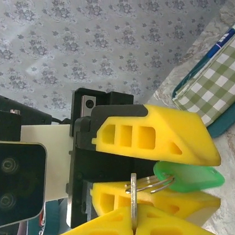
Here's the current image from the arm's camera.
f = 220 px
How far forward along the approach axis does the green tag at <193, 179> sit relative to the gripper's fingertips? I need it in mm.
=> 18
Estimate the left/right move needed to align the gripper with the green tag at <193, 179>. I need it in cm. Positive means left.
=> -3
